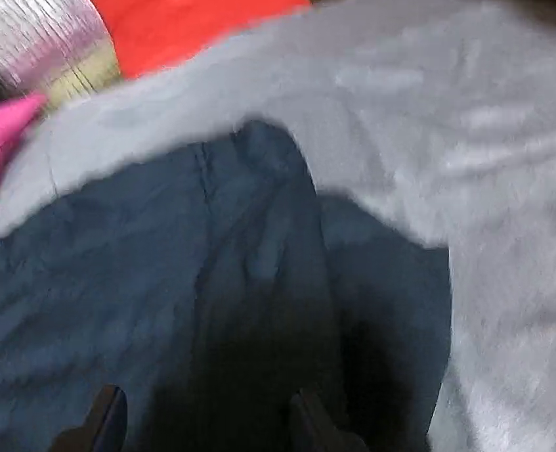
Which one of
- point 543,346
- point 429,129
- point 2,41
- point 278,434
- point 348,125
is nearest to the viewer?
point 278,434

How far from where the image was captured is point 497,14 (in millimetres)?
369

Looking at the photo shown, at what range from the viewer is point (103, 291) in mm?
212

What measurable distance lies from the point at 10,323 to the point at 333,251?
217mm

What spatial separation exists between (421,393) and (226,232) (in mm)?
122

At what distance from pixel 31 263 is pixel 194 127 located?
254mm

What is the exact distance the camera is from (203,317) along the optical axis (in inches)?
6.61

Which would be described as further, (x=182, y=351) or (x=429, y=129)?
(x=429, y=129)

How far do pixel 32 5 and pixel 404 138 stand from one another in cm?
96.9

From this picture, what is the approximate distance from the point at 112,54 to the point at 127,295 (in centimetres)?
92.5

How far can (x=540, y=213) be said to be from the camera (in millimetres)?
202

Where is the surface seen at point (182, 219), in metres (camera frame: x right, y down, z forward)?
(-0.056, -0.005, 0.236)

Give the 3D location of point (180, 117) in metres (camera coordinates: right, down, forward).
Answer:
(-0.122, -0.144, 0.501)

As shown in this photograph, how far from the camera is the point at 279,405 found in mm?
133

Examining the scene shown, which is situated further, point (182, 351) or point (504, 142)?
point (504, 142)

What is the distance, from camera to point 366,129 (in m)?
0.311

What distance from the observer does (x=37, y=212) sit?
0.294 m

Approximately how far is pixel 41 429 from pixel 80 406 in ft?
0.091

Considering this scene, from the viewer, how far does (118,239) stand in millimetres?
244

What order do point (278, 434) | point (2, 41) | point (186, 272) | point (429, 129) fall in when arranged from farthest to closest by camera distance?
point (2, 41) > point (429, 129) > point (186, 272) > point (278, 434)

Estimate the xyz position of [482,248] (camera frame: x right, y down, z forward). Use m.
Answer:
(0.114, 0.008, 0.204)

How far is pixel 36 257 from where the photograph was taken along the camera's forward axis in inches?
10.36
